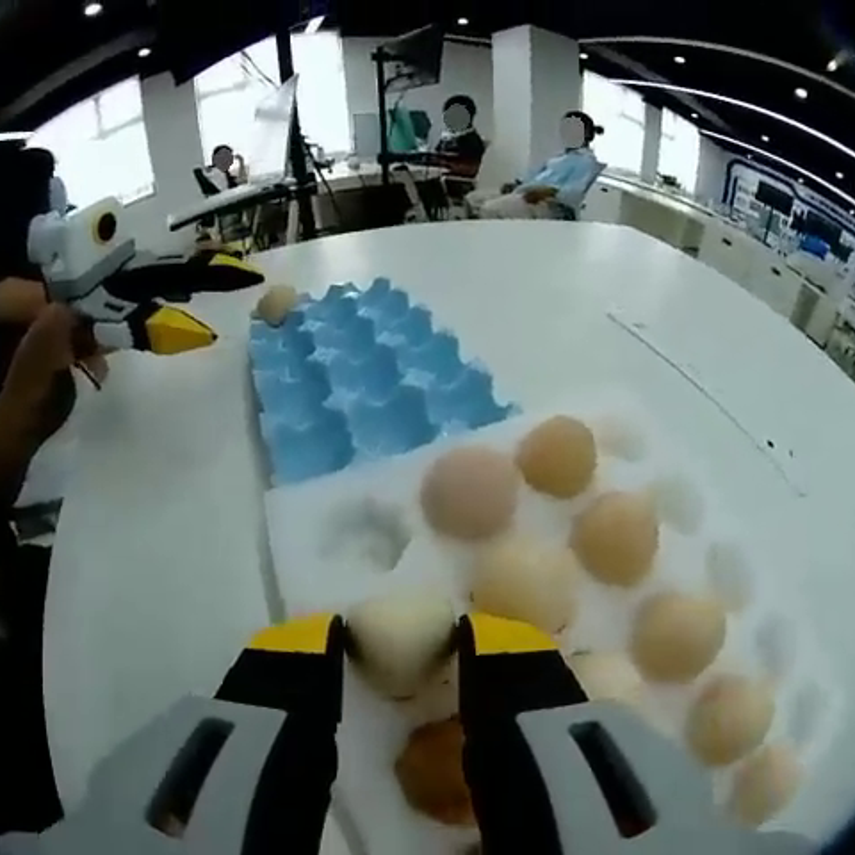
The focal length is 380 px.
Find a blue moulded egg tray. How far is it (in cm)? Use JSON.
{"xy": [358, 383], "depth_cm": 24.2}
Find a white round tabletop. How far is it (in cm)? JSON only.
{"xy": [162, 517], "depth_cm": 20.1}
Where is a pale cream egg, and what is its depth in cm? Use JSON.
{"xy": [398, 643], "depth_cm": 9.8}
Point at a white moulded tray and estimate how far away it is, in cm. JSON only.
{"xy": [328, 579], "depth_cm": 14.4}
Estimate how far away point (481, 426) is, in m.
0.219
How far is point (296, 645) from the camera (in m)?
0.085
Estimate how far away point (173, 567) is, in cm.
17.7
